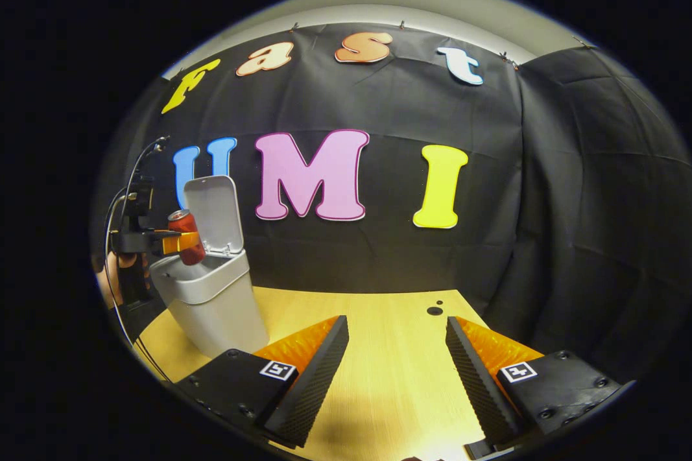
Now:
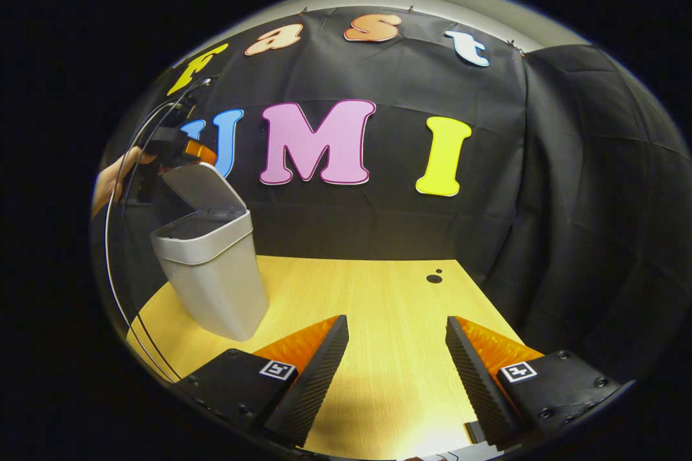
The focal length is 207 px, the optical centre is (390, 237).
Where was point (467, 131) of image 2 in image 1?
[464, 159]
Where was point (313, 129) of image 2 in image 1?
[307, 162]
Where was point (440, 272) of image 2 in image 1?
[441, 304]
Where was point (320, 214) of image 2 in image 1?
[317, 249]
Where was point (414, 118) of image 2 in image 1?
[408, 147]
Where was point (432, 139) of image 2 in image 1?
[428, 170]
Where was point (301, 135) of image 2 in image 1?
[295, 169]
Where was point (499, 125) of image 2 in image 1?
[495, 149]
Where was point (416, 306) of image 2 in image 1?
[417, 337]
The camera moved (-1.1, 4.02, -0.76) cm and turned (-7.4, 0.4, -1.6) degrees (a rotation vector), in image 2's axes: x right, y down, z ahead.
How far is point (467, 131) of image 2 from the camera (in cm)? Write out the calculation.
Same point in image 1: (464, 159)
Lens distortion: too large to triangulate
Depth by eye ≈ 56.3 cm
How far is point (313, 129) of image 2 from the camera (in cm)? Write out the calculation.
Same point in image 1: (307, 162)
Lens distortion: too large to triangulate
Depth by eye ≈ 48.0 cm
